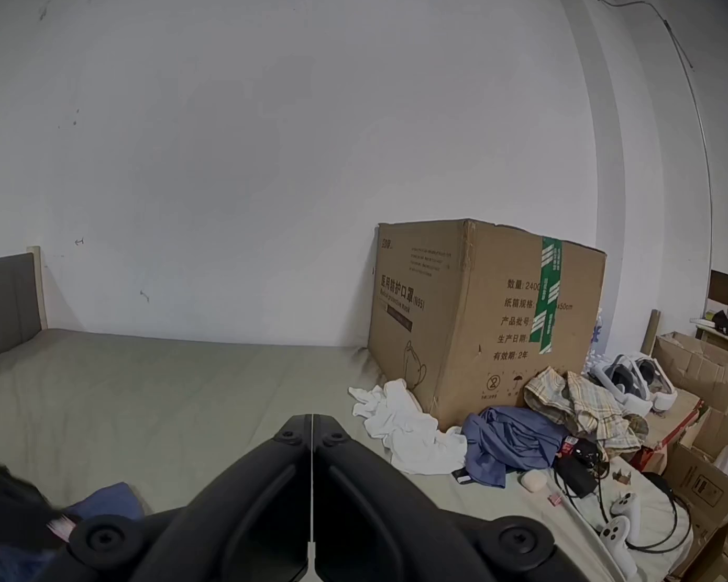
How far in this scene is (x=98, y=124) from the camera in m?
0.763

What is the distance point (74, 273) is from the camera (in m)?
0.848

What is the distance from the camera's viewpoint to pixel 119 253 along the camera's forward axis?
903 mm

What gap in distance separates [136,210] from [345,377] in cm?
100.9

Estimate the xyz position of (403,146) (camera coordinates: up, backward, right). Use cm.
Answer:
(57.8, -111.5, 17.3)

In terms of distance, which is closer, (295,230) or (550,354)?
(550,354)

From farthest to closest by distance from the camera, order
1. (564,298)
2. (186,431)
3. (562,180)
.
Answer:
(562,180) → (564,298) → (186,431)

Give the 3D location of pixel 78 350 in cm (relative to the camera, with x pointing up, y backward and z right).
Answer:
(-21.5, -71.0, -100.8)

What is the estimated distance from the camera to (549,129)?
1.275 m

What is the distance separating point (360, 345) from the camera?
4.042 ft

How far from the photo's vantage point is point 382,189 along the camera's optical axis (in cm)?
113.0

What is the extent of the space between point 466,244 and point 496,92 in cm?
113.6

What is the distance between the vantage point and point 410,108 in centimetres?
108.9

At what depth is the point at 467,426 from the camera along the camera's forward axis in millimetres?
575

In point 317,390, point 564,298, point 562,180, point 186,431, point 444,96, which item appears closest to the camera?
point 186,431

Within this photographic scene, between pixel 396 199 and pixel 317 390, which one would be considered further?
pixel 396 199

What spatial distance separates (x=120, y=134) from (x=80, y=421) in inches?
42.60

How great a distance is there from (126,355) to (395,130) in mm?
1321

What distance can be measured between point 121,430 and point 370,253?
1008mm

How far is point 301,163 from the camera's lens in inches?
40.72

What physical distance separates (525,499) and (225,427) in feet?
2.121

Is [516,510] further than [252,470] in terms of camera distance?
Yes

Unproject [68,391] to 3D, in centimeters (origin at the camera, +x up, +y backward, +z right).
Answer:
(-27.3, -48.6, -77.0)
